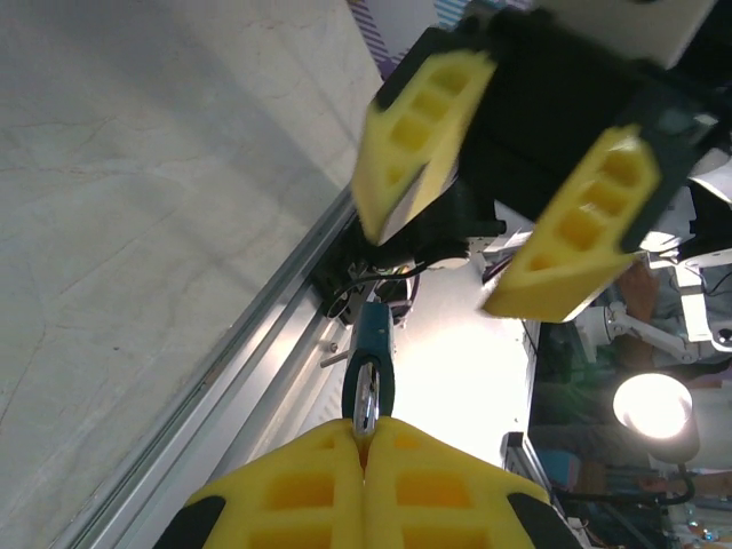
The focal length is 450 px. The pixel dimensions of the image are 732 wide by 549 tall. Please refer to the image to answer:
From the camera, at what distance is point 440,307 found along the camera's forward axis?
0.636 metres

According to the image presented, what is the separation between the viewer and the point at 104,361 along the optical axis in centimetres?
26.1

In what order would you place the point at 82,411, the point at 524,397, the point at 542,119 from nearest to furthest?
the point at 542,119 → the point at 82,411 → the point at 524,397

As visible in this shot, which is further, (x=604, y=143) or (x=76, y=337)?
(x=76, y=337)

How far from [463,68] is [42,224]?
23.8cm

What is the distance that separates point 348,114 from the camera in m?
0.525

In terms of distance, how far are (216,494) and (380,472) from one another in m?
0.024

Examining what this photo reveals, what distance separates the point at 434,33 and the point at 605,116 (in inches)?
2.39

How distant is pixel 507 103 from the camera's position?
155mm

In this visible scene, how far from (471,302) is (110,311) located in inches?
22.42

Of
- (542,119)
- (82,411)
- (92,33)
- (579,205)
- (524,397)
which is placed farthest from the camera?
(524,397)

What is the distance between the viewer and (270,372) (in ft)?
1.188

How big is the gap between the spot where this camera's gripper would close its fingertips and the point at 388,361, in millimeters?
18

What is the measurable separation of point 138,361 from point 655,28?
29.8 centimetres

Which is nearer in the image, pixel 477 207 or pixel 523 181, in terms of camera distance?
pixel 523 181

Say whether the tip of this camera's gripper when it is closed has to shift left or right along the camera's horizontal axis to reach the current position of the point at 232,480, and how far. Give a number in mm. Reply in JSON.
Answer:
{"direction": "left", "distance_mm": 20}

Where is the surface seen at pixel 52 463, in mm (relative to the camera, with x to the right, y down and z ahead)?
(-160, 98, 232)

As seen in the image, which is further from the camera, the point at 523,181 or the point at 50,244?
the point at 50,244

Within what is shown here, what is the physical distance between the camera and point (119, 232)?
282 mm

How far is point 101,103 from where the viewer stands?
0.938 ft

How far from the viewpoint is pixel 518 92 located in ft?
0.494

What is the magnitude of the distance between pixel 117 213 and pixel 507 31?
9.74 inches

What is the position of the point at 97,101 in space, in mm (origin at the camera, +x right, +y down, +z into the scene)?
(-168, -112, 285)

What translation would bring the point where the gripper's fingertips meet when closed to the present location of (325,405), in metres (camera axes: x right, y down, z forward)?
(-0.032, 0.082, 0.314)

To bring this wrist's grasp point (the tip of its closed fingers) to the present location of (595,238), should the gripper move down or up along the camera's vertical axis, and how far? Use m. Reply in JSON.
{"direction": "up", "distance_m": 0.045}

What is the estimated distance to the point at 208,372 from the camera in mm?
317

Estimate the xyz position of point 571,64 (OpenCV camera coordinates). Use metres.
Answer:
(0.066, -0.066, 0.139)
